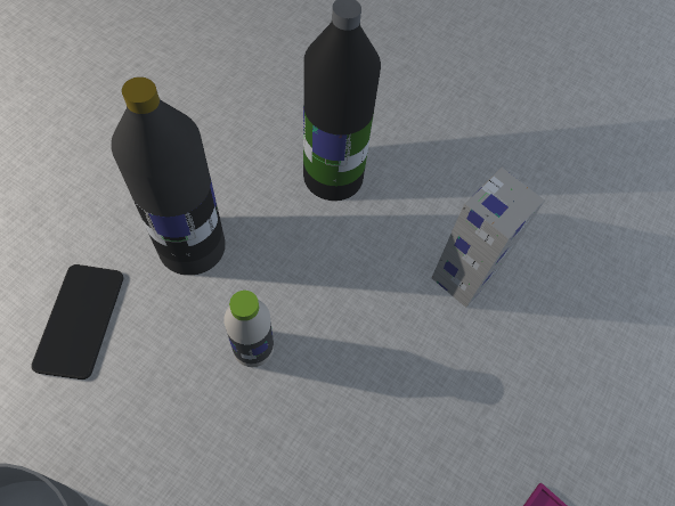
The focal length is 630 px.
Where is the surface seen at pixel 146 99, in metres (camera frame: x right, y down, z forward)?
(-0.171, -0.138, 0.587)

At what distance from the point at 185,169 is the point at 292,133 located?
1.101 feet

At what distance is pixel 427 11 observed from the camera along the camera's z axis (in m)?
1.09

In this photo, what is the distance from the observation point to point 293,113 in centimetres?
97.8

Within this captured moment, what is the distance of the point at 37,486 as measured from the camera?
72.5cm

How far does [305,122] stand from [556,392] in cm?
47.4

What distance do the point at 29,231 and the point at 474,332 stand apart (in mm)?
603

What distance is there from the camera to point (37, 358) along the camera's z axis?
784mm

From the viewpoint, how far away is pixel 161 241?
770 mm

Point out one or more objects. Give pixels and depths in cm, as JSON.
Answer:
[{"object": "bottle", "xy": [249, 329], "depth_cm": 69.5}, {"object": "box", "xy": [485, 235], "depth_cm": 69.7}]

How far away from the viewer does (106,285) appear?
0.83 meters

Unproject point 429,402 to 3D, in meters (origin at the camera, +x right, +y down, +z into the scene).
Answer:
(0.116, 0.188, 0.788)

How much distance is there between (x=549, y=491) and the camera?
28.95 inches

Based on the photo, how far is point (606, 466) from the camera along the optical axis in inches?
29.97

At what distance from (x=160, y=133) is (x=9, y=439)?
0.41 metres
